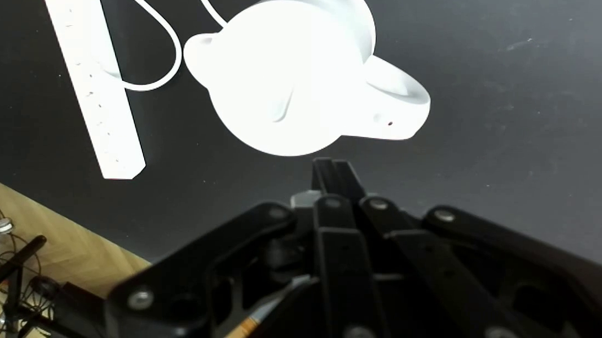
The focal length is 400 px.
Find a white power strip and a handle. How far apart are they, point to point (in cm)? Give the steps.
White power strip: at (110, 122), depth ≈ 56.1 cm
Handle: at (392, 98), depth ≈ 31.2 cm
Offset across the image ≈ 31.0 cm
Depth offset = 56.1 - 31.2 = 24.9 cm
Total distance = sqrt(offset across the image^2 + depth offset^2) = sqrt(31.0^2 + 24.9^2) = 39.8 cm
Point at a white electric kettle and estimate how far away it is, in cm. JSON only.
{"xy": [301, 87], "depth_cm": 30.2}
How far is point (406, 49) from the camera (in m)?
0.44
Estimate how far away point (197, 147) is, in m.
0.57
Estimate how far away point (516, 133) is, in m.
0.45
